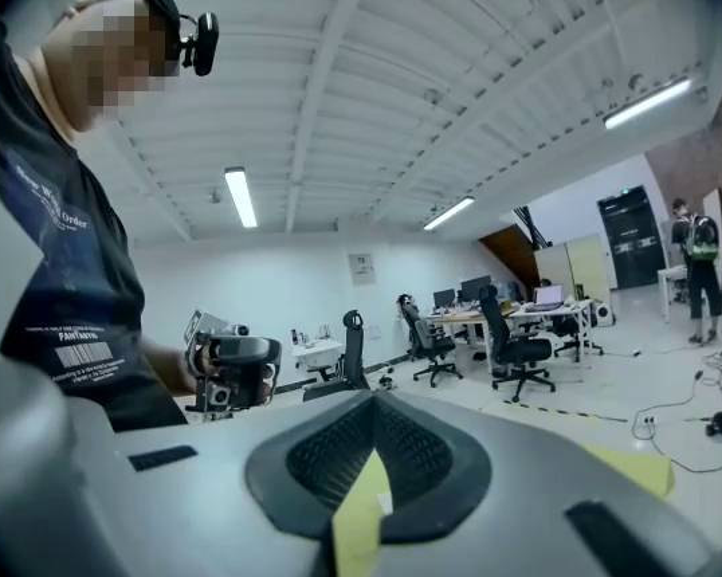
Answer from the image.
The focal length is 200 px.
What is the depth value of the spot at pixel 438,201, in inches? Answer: ~140.3 in
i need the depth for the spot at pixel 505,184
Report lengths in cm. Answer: ~278.7 cm
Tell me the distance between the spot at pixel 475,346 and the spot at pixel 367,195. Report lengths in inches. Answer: ~132.1 in
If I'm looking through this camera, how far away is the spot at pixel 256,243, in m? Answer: ~3.301 m
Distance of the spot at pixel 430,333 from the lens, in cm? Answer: ~260.2 cm
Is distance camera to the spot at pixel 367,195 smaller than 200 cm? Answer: no
